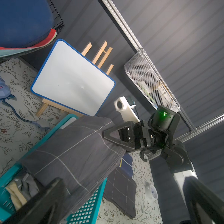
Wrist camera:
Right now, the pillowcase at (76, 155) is 6.7 in from the gripper tips.
